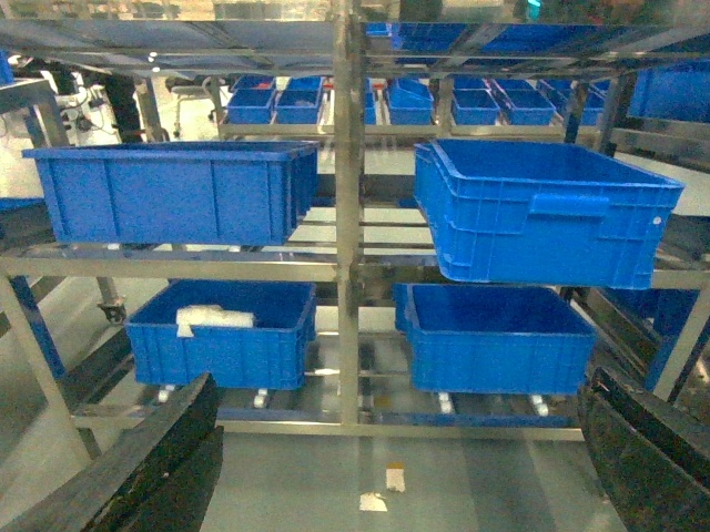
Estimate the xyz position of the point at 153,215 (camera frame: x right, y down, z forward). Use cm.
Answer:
(-39.0, -11.2, 82.0)

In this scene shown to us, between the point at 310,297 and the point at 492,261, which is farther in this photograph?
the point at 310,297

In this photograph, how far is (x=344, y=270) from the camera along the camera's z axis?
79.7cm

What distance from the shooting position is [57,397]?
0.98 metres

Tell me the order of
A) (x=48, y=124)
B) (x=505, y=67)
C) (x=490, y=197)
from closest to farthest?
(x=490, y=197)
(x=505, y=67)
(x=48, y=124)

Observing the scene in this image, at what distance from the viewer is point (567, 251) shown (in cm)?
65.6

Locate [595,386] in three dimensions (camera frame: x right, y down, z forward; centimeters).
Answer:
(5.2, 2.5, 10.1)

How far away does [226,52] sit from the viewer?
0.87 meters

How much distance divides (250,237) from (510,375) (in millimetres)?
685

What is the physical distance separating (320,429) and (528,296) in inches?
29.40

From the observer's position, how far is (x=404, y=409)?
4.536 feet

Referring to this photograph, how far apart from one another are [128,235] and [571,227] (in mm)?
765

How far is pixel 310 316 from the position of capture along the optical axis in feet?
3.83

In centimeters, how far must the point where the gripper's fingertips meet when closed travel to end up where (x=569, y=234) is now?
61.8

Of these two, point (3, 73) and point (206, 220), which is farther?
point (3, 73)

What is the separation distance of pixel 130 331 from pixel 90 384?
19.2 cm

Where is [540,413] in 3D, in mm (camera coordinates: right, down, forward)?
(408, 322, 1043)

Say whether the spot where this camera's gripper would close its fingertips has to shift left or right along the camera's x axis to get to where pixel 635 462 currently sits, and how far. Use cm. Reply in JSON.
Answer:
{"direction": "right", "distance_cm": 4.3}

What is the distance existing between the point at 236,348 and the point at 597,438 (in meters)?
1.01

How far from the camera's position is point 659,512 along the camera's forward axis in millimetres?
80

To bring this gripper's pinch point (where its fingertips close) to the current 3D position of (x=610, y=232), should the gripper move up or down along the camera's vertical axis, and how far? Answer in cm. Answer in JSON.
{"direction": "up", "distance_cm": 8.6}

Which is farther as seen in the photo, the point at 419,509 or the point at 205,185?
the point at 419,509

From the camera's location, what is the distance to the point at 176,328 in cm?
102.7

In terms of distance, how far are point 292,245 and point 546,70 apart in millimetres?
750

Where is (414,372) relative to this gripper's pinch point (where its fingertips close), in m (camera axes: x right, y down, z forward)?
(0.110, 0.216, 1.006)

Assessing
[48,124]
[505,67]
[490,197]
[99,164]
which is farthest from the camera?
[48,124]

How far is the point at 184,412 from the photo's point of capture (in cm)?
8.2
